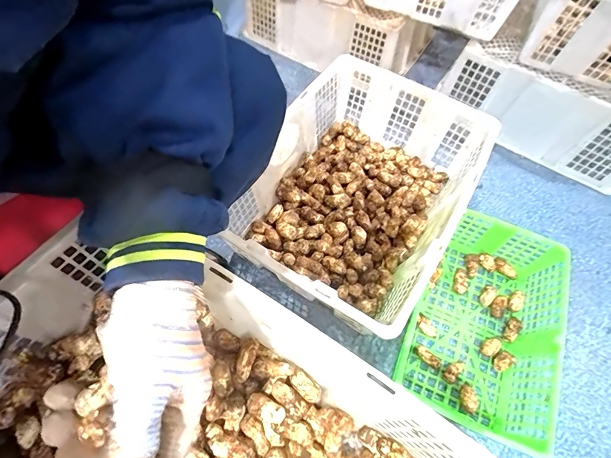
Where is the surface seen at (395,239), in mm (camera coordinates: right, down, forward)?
(175, 19, 657)

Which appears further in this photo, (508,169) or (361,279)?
(508,169)

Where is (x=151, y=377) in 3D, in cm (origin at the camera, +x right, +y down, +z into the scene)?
(-8.6, 8.3, 19.0)

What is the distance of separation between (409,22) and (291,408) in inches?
30.93

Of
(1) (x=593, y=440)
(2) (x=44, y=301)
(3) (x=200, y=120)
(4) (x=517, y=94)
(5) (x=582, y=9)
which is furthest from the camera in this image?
(4) (x=517, y=94)

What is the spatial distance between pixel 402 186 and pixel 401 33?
36.2 cm

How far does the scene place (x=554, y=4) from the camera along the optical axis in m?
0.644

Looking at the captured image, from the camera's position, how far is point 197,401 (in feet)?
0.719

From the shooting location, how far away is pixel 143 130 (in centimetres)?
21.3

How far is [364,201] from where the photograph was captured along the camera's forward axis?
2.230ft

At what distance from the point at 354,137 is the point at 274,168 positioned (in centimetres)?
22.3

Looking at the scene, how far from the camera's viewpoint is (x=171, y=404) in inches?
8.21

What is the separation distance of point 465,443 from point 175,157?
296 mm

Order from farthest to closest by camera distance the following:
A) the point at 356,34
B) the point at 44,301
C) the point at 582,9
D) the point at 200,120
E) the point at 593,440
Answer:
the point at 356,34 > the point at 582,9 > the point at 593,440 > the point at 44,301 > the point at 200,120

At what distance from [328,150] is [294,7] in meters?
0.384

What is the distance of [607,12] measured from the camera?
55.5cm

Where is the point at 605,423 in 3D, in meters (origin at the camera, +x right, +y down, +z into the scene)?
(0.477, 0.309, 0.539)

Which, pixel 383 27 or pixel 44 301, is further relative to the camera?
pixel 383 27

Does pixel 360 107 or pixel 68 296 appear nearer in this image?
pixel 68 296

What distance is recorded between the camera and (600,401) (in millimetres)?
553

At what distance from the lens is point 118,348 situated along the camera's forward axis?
0.201m

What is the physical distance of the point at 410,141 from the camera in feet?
2.518

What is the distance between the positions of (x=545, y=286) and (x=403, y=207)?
0.913 ft
